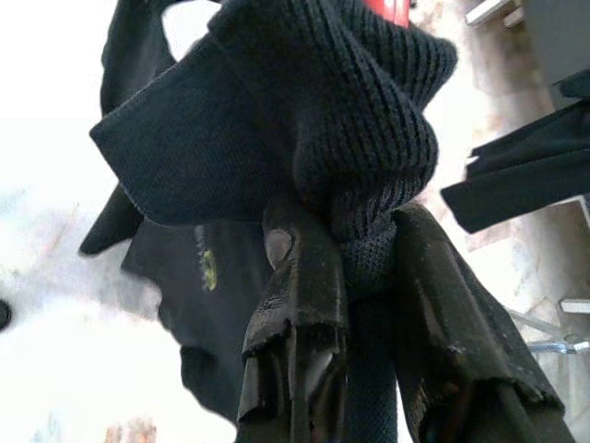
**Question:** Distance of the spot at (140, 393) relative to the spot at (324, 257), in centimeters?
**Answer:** 79.1 cm

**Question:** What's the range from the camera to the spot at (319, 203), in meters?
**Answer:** 0.079 m

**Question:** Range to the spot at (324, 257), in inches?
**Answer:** 2.6 in

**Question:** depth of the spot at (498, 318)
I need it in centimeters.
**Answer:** 6.0 cm

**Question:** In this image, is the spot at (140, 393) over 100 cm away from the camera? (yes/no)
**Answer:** no

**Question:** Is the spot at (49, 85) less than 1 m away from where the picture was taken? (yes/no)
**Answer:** yes

